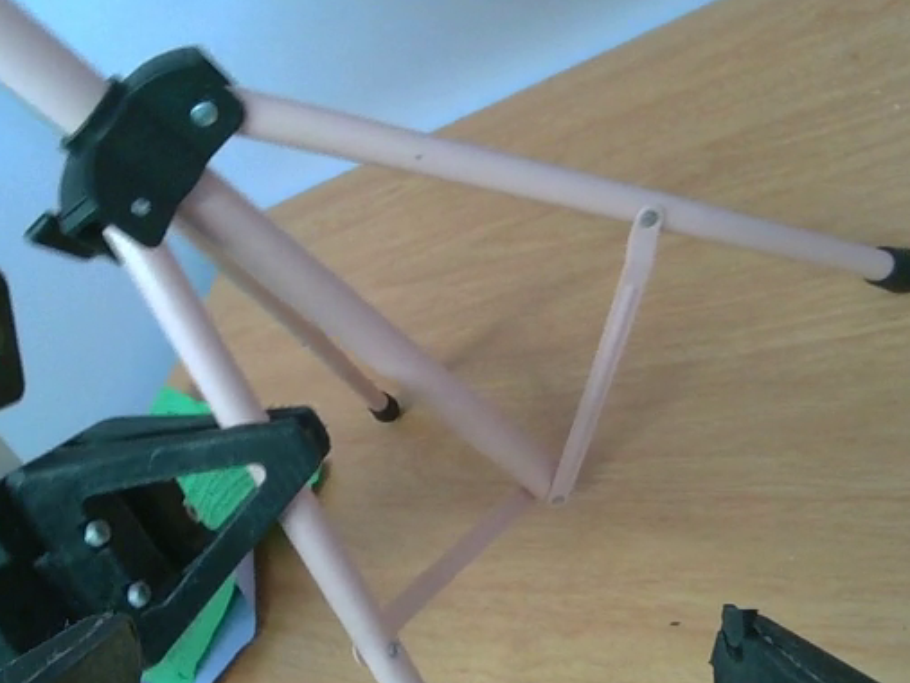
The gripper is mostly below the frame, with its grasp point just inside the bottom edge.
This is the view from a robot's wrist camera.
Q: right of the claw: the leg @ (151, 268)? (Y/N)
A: N
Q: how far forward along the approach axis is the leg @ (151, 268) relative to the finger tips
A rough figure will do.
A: 5in ahead.
